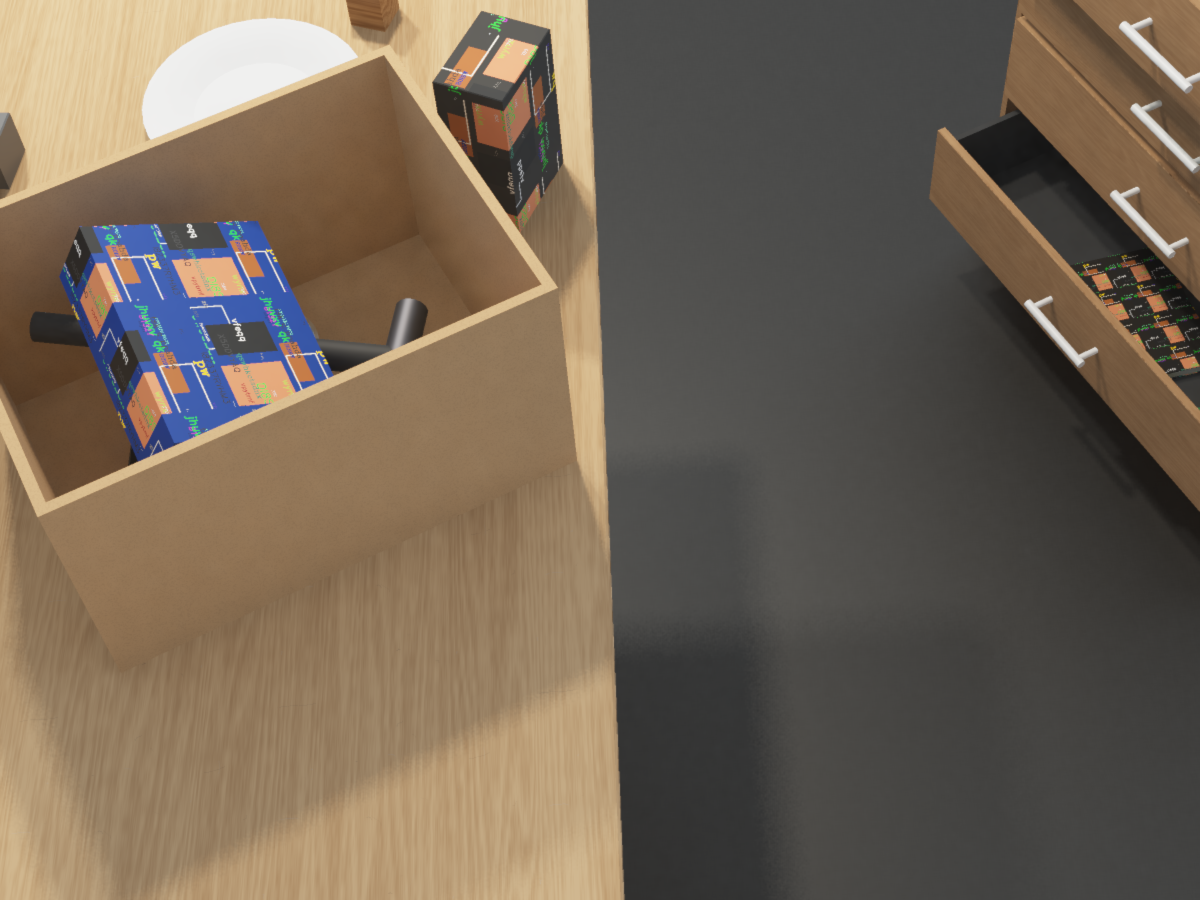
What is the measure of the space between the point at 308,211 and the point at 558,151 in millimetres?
249

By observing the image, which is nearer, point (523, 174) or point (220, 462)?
point (220, 462)

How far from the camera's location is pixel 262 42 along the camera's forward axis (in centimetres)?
186.9

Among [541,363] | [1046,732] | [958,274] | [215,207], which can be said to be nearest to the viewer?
[541,363]

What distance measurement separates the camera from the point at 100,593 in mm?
1395

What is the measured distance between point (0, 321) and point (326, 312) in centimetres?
27.7

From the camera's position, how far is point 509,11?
1.893 m

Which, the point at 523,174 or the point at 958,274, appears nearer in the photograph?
the point at 523,174

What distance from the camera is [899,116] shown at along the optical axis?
119.11 inches

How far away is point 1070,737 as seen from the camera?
7.831ft

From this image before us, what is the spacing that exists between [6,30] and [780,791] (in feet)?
4.133

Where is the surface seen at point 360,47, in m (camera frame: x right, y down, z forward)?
(-0.235, -0.395, 1.875)

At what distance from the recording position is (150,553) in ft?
4.559

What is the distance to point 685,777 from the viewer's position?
2384mm

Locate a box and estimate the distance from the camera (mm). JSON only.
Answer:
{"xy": [504, 109], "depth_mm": 1597}

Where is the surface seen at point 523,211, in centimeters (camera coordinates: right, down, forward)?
(-6.9, -21.4, 171.2)

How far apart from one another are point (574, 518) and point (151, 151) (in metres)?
0.443

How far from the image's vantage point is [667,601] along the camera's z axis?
8.309 ft
